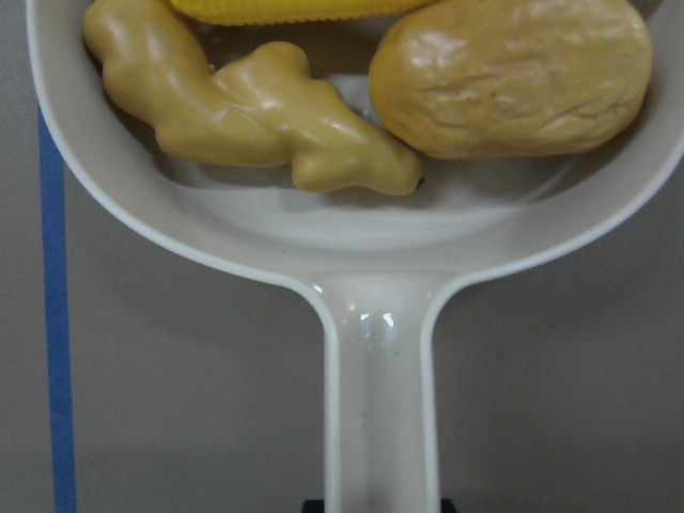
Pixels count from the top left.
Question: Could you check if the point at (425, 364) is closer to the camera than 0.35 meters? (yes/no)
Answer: yes

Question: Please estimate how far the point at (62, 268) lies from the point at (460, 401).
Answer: 0.181 meters

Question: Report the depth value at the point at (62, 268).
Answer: 0.214 meters

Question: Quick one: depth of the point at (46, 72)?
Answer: 0.154 meters

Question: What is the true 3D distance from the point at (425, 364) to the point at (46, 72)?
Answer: 0.146 meters

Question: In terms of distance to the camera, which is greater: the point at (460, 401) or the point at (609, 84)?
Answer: the point at (460, 401)

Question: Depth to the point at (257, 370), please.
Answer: 0.215 meters

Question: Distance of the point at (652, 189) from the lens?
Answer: 0.141 meters

